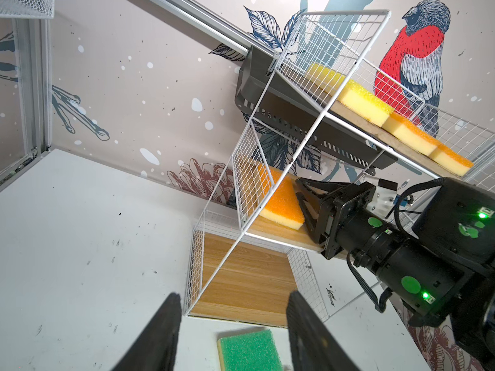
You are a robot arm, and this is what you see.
If a torch held at the camera lights two identical objects, which ends up lit more strongly, the light green sponge located at (247, 352) or the yellow sponge located at (356, 98)? Answer in JSON.

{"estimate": "the yellow sponge"}

Were the photo reflected across its vertical midline, where would the yellow sponge located at (356, 98) end up, left or right? Answer in JSON.

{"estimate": "left"}

Which of the image's two halves, right or left, should you print if you want the yellow sponge located at (356, 98) in the print? Answer in JSON.

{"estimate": "right"}

